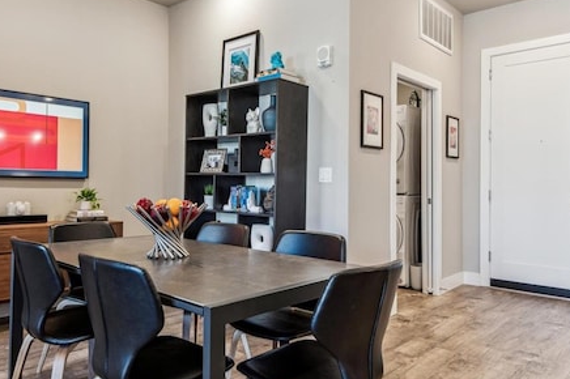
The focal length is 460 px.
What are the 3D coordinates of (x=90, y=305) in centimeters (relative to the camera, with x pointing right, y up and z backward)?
(-64, -38, -144)

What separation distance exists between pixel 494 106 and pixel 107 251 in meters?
4.50

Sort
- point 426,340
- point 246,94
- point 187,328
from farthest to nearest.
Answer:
point 246,94
point 426,340
point 187,328

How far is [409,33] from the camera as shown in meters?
4.30

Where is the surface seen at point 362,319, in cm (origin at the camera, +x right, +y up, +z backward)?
(23, -39, -139)

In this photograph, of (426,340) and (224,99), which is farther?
(224,99)

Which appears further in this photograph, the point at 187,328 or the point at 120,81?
the point at 120,81

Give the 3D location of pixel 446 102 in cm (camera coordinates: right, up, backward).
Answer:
(168, 92, -502)

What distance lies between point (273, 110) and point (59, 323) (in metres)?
2.21

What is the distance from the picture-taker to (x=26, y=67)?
363 centimetres

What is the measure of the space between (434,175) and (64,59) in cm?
376

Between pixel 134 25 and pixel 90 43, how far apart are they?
1.92 ft

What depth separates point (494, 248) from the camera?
5.18m

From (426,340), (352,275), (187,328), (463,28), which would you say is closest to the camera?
(352,275)

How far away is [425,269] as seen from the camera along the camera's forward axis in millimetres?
4880

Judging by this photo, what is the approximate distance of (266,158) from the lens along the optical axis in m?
3.73

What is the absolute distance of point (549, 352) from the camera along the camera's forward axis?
324 centimetres

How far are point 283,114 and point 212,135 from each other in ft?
2.92

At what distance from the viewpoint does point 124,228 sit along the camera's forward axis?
4.38 metres

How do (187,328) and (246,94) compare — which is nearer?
(187,328)

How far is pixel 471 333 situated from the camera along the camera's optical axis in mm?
3554

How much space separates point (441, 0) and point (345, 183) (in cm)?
258

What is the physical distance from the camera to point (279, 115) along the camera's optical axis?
347cm
